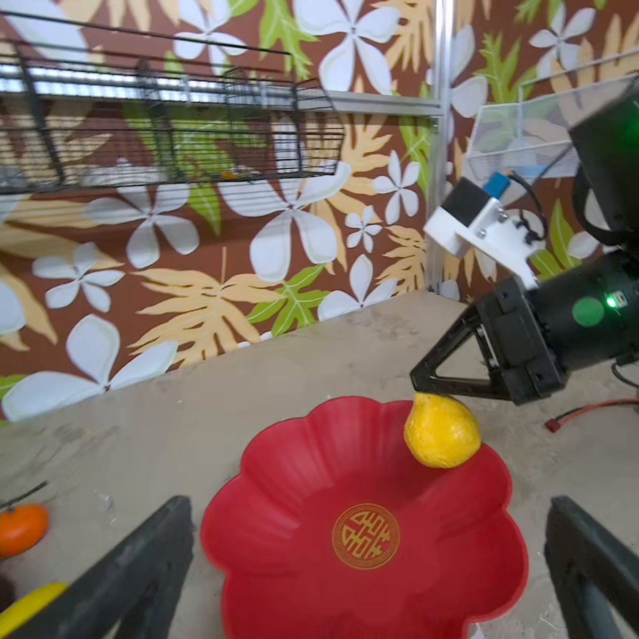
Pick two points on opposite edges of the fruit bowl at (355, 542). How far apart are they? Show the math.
Real size ≈ 24.0 cm
Opposite edges: (203, 517), (510, 517)
Size in the image = 510 - 203 = 307 px
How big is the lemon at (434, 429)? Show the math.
Real size ≈ 5.5 cm
Opposite edges: (407, 420), (480, 446)
Size in the image = sqrt((480 - 407)^2 + (446 - 420)^2) = 77 px
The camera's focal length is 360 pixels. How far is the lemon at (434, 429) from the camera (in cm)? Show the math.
Distance = focal length * real size / size in the image = 360 * 5.5 / 77 = 25.7 cm
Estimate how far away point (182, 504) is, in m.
0.090
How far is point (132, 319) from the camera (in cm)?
57.0
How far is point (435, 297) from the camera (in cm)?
85.0
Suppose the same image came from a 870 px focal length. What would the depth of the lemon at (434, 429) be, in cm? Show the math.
Distance = focal length * real size / size in the image = 870 * 5.5 / 77 = 62.1 cm
